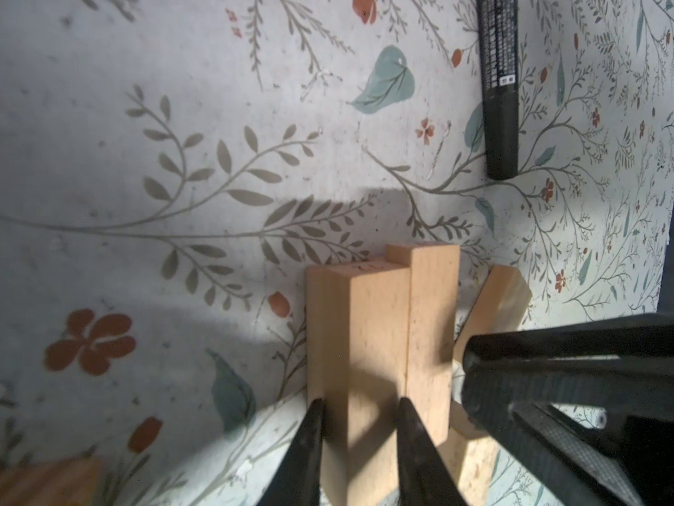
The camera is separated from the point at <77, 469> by 7.6 cm.
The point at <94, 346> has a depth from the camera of 7.8 cm.
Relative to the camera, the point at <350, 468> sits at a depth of 8.8 cm.
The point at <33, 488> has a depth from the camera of 7.0 cm.
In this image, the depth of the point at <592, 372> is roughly 7.4 cm.
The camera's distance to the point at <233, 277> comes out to 9.2 cm.
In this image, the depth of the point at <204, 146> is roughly 8.4 cm.
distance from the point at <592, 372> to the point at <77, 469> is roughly 13.7 cm
